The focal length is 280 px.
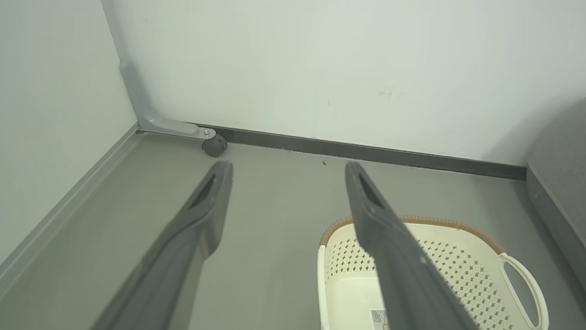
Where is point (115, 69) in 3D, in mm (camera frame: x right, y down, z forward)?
(-418, -226, 641)

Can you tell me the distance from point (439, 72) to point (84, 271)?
82.5cm

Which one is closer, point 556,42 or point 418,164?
point 556,42

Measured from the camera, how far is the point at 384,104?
0.68m

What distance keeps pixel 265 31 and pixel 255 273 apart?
1.650ft

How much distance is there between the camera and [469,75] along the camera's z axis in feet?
1.99

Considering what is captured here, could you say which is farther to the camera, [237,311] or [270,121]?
[270,121]

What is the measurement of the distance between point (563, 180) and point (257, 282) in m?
0.65

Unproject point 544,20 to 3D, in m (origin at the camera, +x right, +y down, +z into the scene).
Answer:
(0.477, -0.274, 0.513)

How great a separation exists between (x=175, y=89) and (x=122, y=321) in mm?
761

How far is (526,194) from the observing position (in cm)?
73.2

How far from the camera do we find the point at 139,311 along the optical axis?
6.0 cm

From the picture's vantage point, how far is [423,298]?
70mm

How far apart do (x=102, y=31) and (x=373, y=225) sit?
72.6 centimetres

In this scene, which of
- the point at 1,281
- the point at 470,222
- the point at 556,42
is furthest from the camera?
the point at 470,222

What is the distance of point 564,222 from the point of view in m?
0.55

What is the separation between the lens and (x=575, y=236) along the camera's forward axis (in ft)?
1.71

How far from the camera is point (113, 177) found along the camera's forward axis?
0.69 metres

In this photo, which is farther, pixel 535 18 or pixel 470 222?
pixel 470 222

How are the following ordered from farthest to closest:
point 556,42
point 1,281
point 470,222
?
point 470,222 > point 556,42 > point 1,281

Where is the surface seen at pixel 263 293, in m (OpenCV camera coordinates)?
(-0.053, 0.235, 0.514)

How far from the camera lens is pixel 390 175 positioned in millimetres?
759

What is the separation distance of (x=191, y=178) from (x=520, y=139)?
2.697ft
